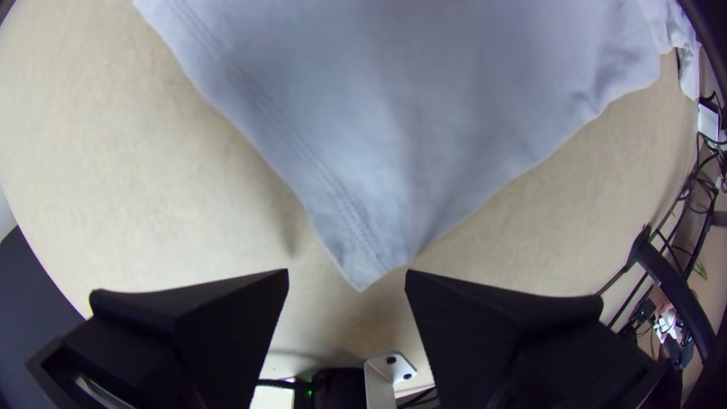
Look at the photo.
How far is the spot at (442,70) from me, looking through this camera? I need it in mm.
84 mm
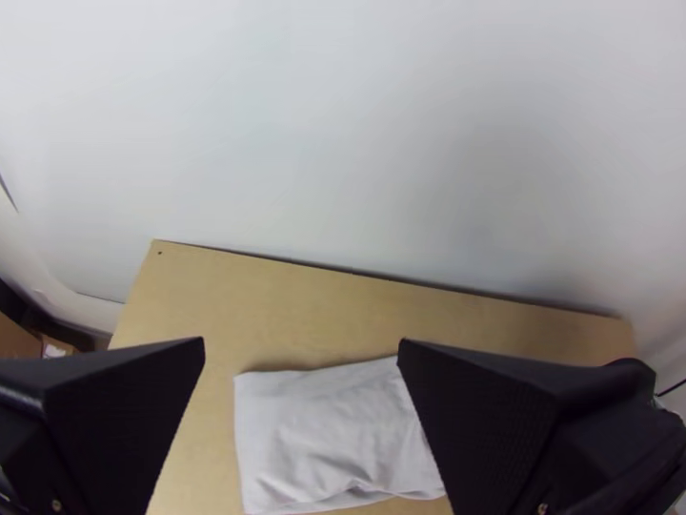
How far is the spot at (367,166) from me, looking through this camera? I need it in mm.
406 mm
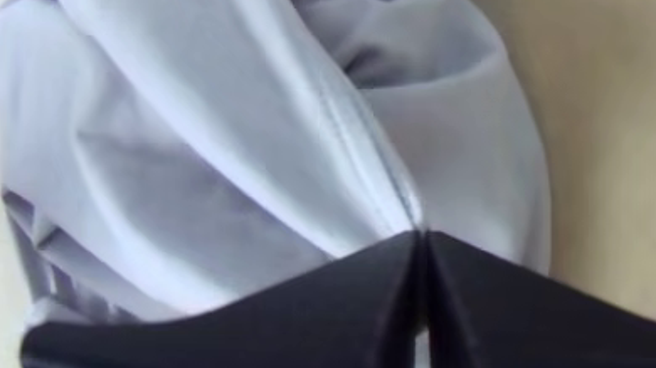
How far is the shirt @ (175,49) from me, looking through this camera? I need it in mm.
188 mm
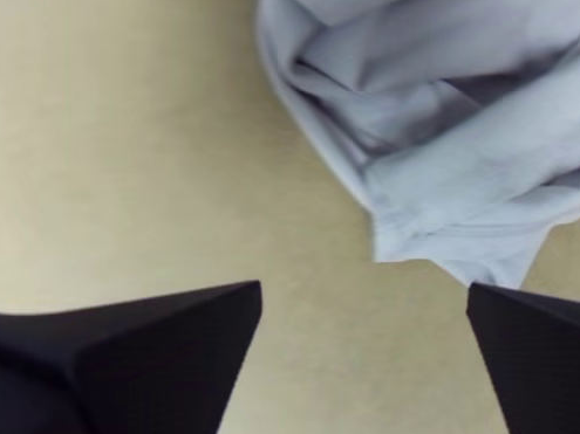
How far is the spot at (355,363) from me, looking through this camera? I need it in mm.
196 mm
